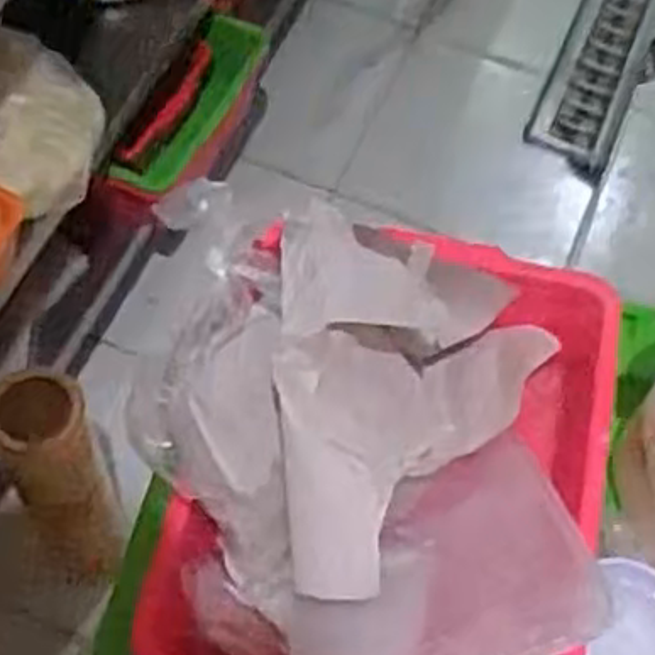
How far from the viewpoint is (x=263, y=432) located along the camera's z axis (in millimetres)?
658

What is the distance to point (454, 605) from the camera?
63.3 centimetres

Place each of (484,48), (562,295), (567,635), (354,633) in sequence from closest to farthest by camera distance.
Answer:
(567,635), (354,633), (562,295), (484,48)

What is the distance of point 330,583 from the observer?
59.3 centimetres

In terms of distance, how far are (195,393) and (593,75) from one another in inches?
68.28

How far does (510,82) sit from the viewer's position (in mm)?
2142

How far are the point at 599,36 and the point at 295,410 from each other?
5.804 feet

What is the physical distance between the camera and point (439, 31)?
2.193 metres

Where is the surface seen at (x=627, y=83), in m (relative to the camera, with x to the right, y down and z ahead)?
(0.589, -0.479, 2.184)

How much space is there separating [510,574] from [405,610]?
6.5 cm

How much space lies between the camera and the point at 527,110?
7.089 ft

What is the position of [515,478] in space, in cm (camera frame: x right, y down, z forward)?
(11.3, 9.1, 67.5)

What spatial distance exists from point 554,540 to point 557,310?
0.167m

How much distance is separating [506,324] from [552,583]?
192 mm

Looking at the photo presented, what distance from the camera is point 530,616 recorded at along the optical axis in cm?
60.0

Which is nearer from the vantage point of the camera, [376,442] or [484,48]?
[376,442]

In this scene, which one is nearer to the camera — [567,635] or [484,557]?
[567,635]

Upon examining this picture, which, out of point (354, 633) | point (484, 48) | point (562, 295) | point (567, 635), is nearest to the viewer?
point (567, 635)

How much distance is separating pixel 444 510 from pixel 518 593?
83 mm

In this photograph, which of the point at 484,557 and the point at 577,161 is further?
the point at 577,161

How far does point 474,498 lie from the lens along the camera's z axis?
2.231 ft

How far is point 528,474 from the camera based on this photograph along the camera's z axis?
67.4 cm

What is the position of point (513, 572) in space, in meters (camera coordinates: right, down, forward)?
(0.104, 0.137, 0.627)
